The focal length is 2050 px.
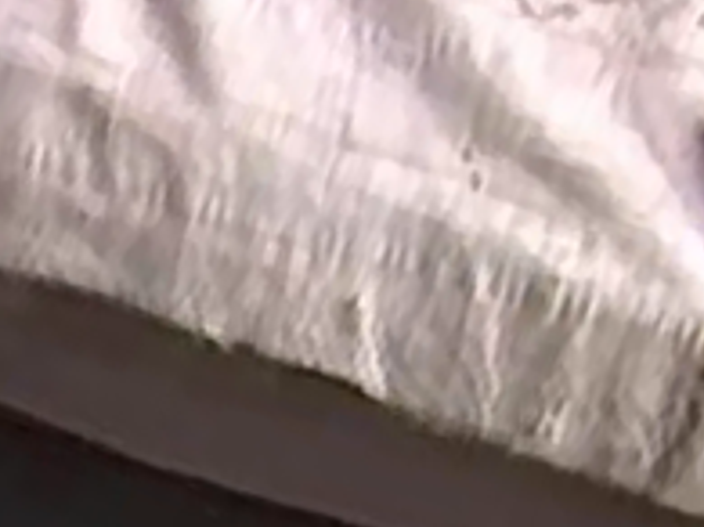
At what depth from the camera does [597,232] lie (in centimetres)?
39.7

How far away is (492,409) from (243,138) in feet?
0.239

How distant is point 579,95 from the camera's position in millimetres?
408

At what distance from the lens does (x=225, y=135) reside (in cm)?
39.9

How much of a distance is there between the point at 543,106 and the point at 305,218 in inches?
2.05

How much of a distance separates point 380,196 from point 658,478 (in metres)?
0.080

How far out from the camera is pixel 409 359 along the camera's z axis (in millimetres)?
406

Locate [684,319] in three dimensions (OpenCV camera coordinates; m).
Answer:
(0.064, 0.011, 0.393)

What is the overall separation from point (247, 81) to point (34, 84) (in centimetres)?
4.1

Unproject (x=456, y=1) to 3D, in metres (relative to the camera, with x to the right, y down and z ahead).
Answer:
(0.021, -0.052, 0.411)

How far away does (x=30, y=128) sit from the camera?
40.3 centimetres

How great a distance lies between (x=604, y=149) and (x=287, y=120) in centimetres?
6.3

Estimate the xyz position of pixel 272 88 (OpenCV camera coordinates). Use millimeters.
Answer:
(-15, -34, 405)

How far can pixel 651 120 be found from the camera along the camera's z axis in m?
0.408

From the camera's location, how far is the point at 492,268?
39.6 centimetres

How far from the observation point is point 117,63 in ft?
1.323

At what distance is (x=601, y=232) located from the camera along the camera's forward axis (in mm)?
397

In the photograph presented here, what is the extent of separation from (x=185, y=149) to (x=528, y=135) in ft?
0.219
